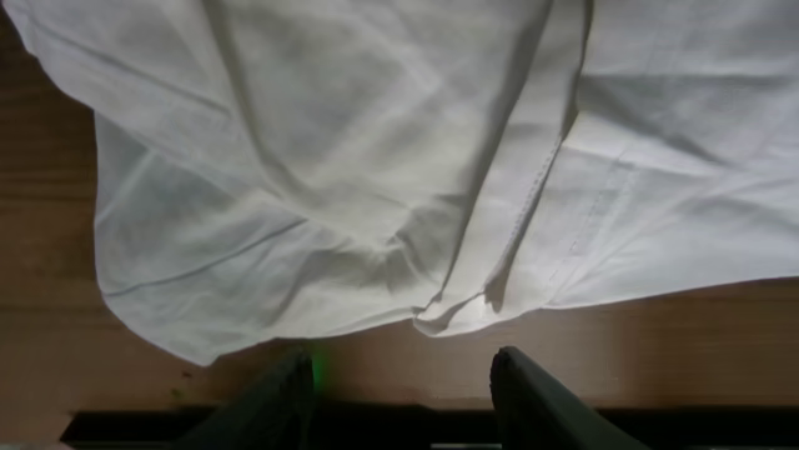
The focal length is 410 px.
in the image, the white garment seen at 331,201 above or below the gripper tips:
above
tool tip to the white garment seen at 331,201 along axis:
7.1cm
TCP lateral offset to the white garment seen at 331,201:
left 2.6cm
